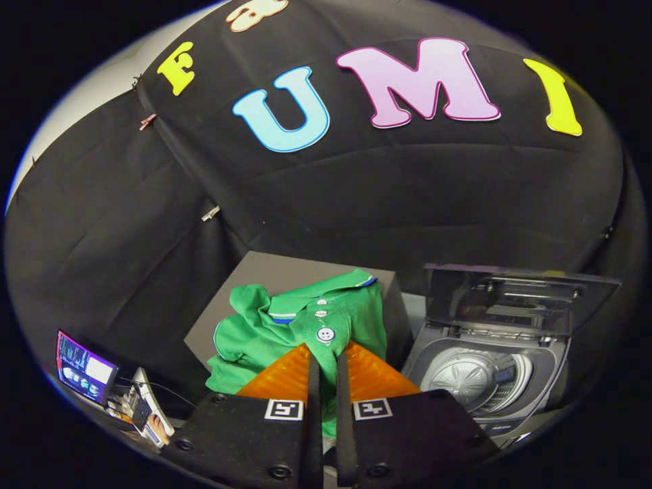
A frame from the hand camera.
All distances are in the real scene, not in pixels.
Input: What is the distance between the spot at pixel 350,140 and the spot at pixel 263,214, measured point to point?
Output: 0.651 m
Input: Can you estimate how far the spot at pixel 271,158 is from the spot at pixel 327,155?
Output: Close to 0.229 m.
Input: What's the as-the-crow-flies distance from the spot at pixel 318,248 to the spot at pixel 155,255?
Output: Looks like 0.902 m.
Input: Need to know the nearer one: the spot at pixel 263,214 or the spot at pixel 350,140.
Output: The spot at pixel 350,140 is closer.
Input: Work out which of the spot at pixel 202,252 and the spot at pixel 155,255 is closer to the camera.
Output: The spot at pixel 155,255 is nearer the lens.
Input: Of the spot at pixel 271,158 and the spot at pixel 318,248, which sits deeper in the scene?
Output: My answer is the spot at pixel 318,248.
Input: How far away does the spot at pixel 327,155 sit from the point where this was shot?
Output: Depth: 0.670 m.
